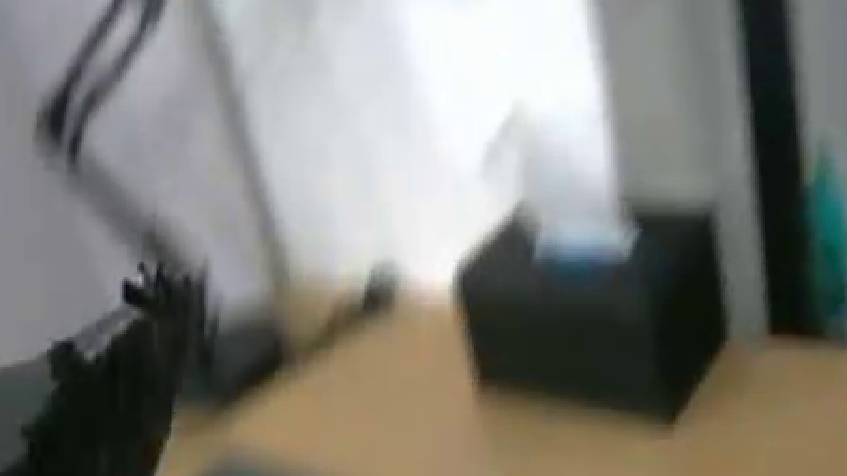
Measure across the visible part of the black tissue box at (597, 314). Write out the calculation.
True size ≈ 22.8 cm
Endpoints: (463, 314), (724, 314)
Size in pixels = 724 - 463 = 261 px
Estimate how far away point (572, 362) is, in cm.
77.4
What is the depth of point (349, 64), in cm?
100.6
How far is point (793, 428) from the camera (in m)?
0.696
